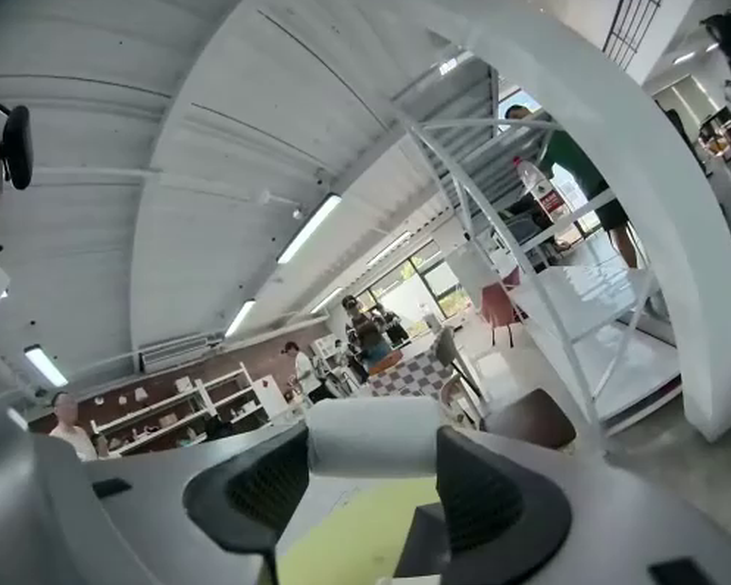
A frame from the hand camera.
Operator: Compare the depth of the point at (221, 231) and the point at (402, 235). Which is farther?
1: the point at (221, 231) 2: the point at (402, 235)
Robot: 2
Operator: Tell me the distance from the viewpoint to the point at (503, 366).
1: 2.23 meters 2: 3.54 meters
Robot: 1
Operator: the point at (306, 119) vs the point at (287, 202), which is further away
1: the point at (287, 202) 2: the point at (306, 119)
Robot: 1
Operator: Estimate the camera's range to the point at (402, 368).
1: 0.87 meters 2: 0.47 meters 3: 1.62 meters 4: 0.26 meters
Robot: 3
